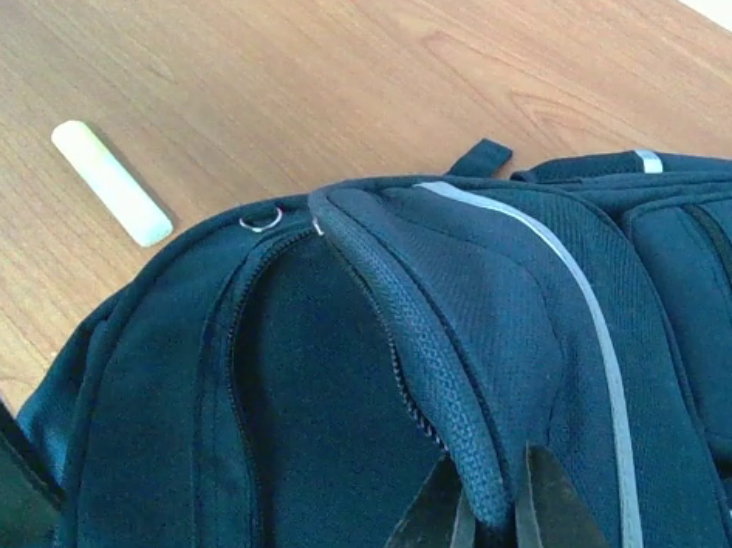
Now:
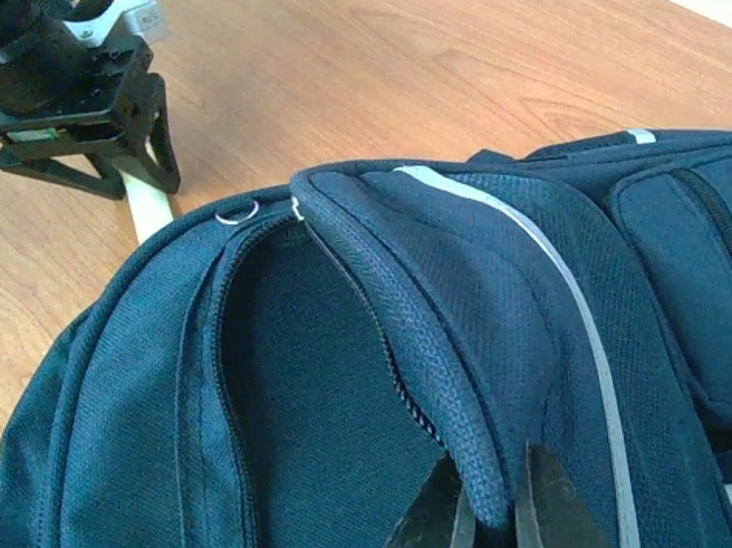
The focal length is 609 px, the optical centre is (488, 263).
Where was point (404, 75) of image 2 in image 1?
[389, 58]
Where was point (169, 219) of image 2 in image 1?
[145, 211]
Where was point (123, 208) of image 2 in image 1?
[93, 194]
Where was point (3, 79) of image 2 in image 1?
out of view
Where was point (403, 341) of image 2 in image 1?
on the gripper
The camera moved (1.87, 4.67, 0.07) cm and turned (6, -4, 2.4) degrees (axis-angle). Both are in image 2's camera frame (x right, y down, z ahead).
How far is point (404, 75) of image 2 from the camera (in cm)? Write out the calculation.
Match in image 1: (389, 58)
Lens distortion: small
Corrected for the turn = (389, 58) rotated by (-6, 4, -2.4) degrees = (428, 132)
Parallax in y = 132 - 75 = 57 px
Pixels from centre = 132 - 263 = -131 px
Depth = (focal length * move down - pixels from centre * move ahead) / parallax = (609 * 4.67 - (-131) * 0.07) / 57 = (2844.03 - (-9.17)) / 57 = 2853.2 / 57 = 50.1 cm
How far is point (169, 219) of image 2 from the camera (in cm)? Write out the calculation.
Match in image 1: (145, 211)
Lens distortion: small
Corrected for the turn = (145, 211) rotated by (-6, 4, -2.4) degrees = (199, 289)
Parallax in y = 289 - 219 = 70 px
Pixels from centre = 289 - 263 = 26 px
Depth = (focal length * move down - pixels from centre * move ahead) / parallax = (609 * 4.67 - 26 * 0.07) / 70 = (2844.03 - 1.82) / 70 = 2842.21 / 70 = 40.6 cm
